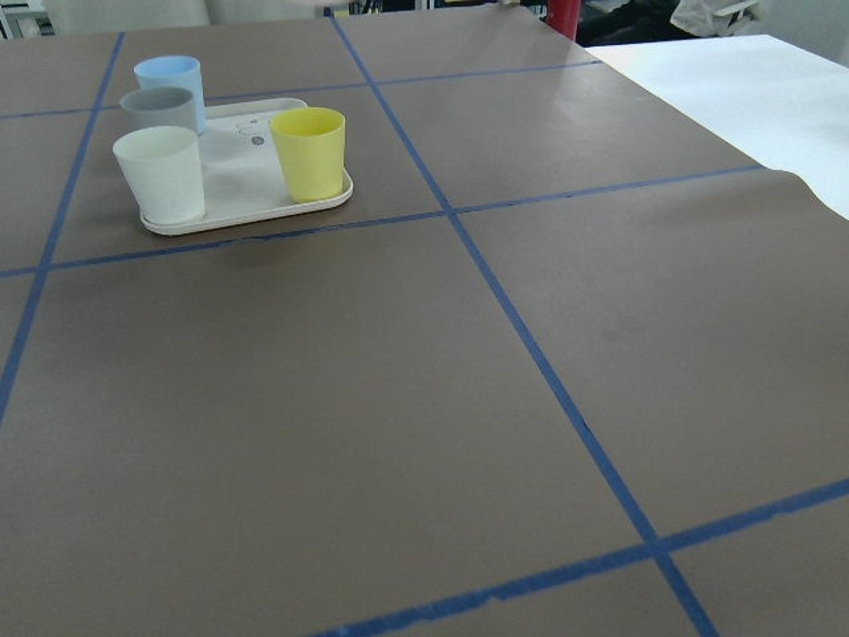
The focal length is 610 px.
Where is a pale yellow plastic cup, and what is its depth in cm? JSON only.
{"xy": [308, 133], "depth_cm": 65.2}
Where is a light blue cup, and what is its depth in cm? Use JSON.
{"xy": [169, 69], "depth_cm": 75.8}
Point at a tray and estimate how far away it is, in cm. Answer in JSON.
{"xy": [246, 191], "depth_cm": 68.2}
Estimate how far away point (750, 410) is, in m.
0.441
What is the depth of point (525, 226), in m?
0.633
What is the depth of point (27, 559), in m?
0.351
